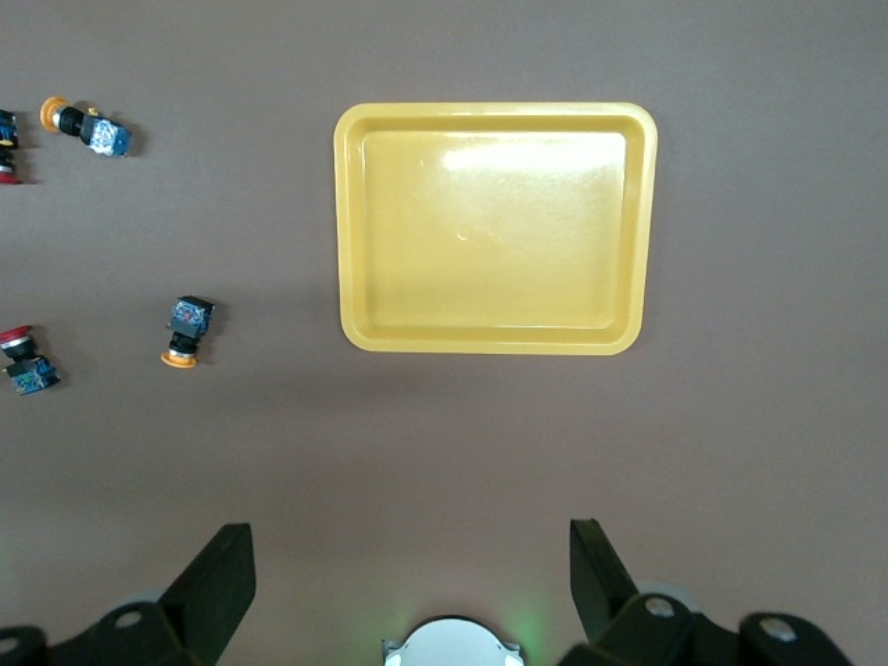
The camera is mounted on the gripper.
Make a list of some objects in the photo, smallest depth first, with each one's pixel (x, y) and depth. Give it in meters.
- small toy figure: [104, 136]; 0.570 m
- yellow plastic tray: [475, 226]; 0.596 m
- small toy figure: [189, 322]; 0.612 m
- small toy figure: [29, 371]; 0.643 m

